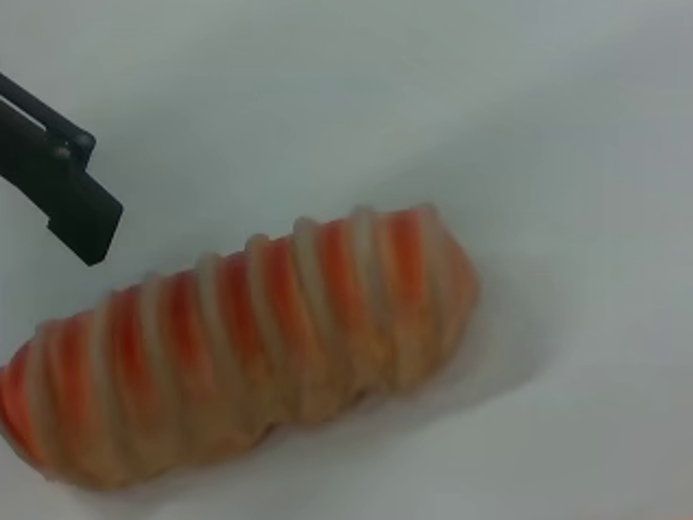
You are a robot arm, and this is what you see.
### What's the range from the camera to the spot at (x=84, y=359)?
14.4 inches

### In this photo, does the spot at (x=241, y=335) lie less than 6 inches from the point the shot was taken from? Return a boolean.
False

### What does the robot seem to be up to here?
It seems to be reaching toward an object on a pale surface, perhaps to pick it up.

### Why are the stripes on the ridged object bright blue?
They're not blue; they're red-orange.

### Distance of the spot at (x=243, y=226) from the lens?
18.2 inches

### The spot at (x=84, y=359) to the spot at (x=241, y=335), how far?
1.7 inches

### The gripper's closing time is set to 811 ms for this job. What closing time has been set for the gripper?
The gripper's closing time is set to 811 ms.

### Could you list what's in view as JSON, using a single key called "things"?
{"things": ["black gripper finger", "ridged tan and red-orange object", "pale surface"]}

